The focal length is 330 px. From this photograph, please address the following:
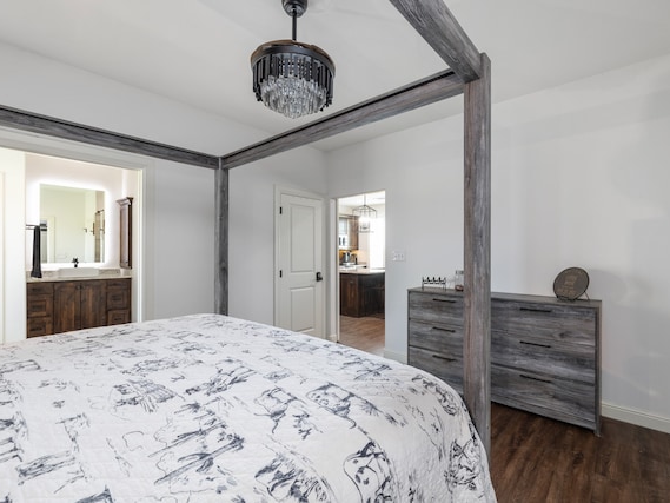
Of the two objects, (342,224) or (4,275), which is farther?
(342,224)

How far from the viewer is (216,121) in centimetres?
336

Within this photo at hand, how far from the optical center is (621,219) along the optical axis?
94.8 inches

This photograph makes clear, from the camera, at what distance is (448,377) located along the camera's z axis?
9.55 feet

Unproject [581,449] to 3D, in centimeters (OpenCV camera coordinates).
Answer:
(160, 128, 207)

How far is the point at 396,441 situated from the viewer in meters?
0.92

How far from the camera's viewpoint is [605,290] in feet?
8.10

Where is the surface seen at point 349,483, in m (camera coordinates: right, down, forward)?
(0.03, 0.54, 0.76)

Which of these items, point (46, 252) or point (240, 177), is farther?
point (46, 252)

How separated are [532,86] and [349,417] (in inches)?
120

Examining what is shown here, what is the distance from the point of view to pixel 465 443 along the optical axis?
3.80 feet

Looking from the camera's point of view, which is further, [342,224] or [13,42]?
[342,224]

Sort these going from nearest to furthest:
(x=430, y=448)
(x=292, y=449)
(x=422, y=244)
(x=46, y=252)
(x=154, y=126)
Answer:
1. (x=292, y=449)
2. (x=430, y=448)
3. (x=154, y=126)
4. (x=422, y=244)
5. (x=46, y=252)

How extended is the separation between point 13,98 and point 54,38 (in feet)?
1.68

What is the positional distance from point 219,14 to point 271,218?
86.0 inches

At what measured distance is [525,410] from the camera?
8.31ft

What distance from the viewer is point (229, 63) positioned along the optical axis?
7.87 feet

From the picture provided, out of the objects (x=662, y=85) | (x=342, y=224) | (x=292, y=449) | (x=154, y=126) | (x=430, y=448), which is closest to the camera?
(x=292, y=449)

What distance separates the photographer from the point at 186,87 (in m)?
2.80

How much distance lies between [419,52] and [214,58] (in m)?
1.43

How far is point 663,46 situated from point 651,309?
1816 mm

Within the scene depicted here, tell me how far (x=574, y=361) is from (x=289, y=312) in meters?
2.86

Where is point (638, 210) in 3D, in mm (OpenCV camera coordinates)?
(2243, -303, 2337)
